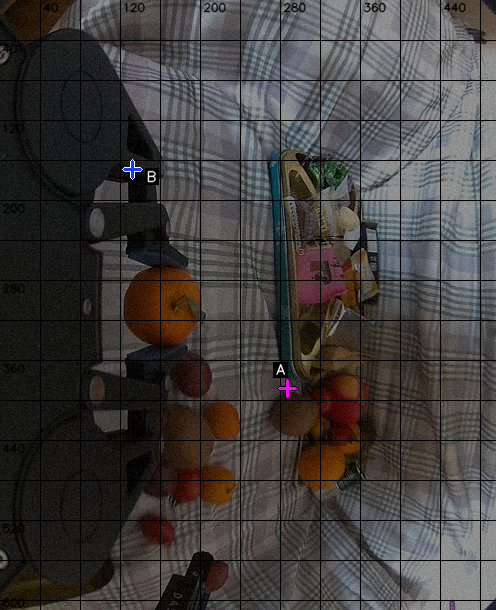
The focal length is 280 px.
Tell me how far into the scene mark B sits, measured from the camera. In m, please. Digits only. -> 0.074
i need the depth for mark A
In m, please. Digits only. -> 0.353
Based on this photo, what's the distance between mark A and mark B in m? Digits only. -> 0.326
